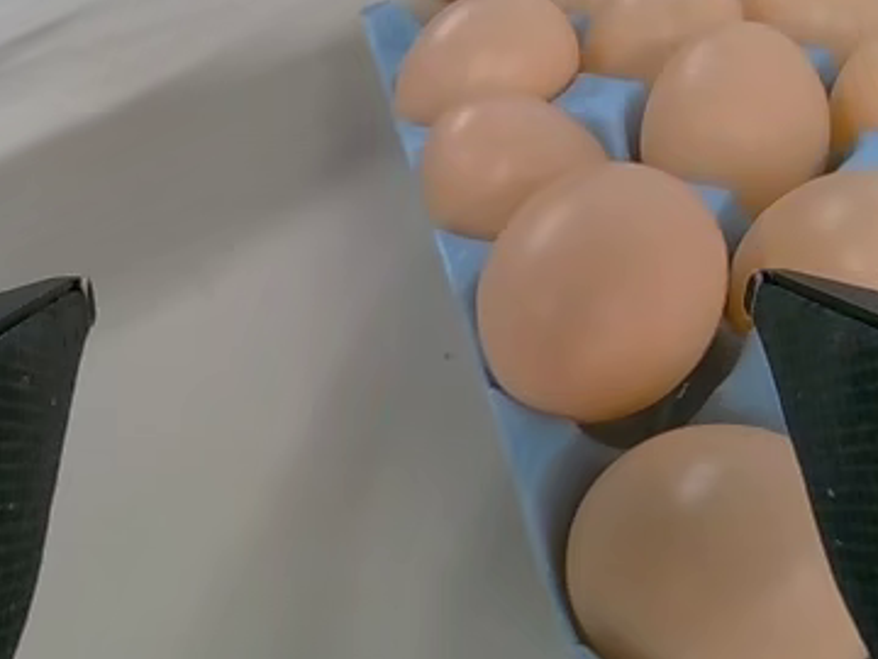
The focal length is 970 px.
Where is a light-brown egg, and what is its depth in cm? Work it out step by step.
Position in the image: (740, 101)
Edges: (662, 73), (827, 152)
Span in pixels = √((827 - 662)² + (152 - 73)²) = 183 px
Real span ≈ 4.0 cm
Distance = focal length · real span / span in pixels = 970 · 4.0 / 183 = 21.2 cm
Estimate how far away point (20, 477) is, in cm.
8.3
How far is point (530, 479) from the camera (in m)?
0.155
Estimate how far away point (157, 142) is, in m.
0.321
